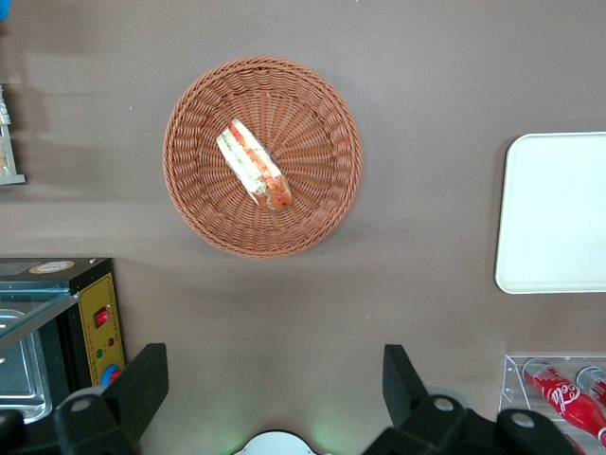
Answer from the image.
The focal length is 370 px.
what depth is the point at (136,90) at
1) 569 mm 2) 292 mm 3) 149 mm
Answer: 1
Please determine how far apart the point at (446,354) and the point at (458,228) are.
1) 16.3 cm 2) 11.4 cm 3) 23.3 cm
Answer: 3
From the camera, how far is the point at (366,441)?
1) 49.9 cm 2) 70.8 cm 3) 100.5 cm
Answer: 2
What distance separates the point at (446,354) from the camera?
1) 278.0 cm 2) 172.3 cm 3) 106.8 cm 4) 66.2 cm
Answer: 4
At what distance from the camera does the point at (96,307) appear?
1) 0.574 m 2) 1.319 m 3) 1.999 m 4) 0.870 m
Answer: 1
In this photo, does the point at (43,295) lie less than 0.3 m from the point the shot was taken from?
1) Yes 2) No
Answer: 2
